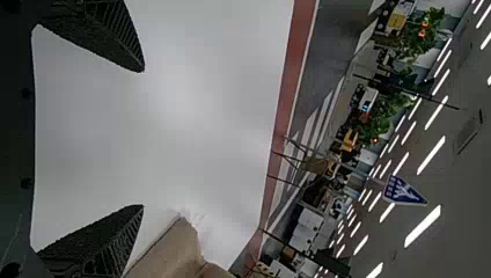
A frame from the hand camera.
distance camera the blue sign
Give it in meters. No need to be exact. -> 3.0
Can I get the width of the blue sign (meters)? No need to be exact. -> 0.5
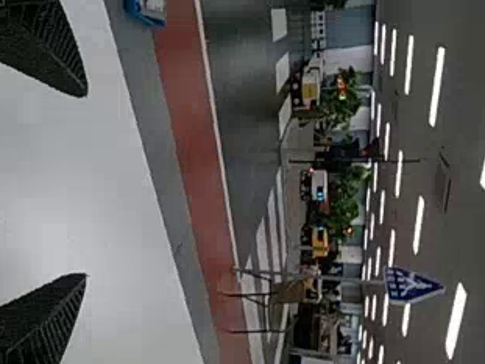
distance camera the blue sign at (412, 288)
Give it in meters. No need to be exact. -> 3.0
